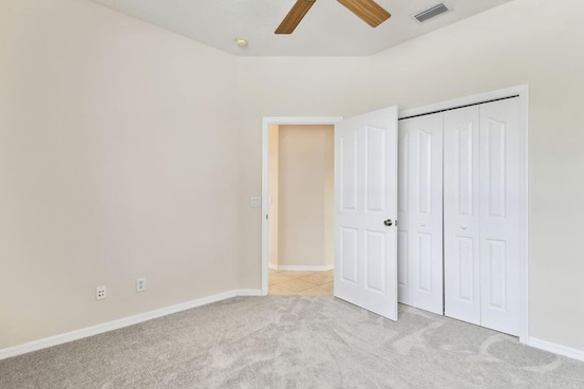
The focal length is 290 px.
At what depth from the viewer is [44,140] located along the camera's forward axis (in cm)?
224

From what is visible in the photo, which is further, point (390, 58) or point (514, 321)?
point (390, 58)

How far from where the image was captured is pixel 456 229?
2771mm

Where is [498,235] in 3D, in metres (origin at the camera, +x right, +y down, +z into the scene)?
(1.79, 0.35, 2.51)

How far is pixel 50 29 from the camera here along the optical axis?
2284 mm

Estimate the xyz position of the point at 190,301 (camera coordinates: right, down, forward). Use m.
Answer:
(-1.07, 1.14, 3.03)

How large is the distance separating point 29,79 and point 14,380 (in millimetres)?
2092

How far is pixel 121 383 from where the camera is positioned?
5.78 feet

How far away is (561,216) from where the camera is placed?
217 centimetres

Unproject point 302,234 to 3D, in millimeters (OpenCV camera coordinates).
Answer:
(168, 643, 4654)

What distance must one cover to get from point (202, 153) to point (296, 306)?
1927mm

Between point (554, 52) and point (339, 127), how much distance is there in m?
1.84

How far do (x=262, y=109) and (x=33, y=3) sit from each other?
2073 mm

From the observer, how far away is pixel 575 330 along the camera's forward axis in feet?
6.88

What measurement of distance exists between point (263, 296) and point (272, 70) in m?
2.64

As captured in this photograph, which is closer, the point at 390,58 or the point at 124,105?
the point at 124,105

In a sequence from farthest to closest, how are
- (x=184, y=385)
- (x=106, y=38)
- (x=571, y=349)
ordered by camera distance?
(x=106, y=38)
(x=571, y=349)
(x=184, y=385)

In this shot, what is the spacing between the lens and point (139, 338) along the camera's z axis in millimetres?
2346

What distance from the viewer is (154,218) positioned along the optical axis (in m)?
2.81

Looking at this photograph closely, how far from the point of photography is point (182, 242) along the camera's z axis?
2.99 meters

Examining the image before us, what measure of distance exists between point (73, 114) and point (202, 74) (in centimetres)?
131

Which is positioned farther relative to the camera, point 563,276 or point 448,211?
point 448,211

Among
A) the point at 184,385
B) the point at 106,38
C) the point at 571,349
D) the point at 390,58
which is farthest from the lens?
the point at 390,58
